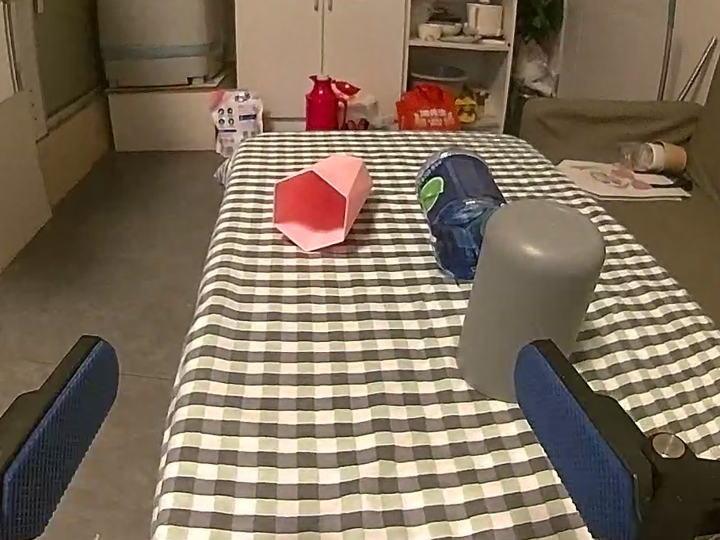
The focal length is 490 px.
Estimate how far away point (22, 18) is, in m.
1.255
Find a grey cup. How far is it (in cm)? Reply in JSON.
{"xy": [530, 294], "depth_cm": 22.1}
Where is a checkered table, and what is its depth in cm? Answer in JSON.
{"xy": [333, 453], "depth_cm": 22.4}
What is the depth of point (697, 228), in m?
0.807
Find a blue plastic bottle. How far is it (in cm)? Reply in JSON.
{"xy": [457, 207], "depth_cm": 33.8}
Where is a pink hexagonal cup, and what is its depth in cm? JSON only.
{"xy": [321, 201], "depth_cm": 40.6}
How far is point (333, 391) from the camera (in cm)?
26.3
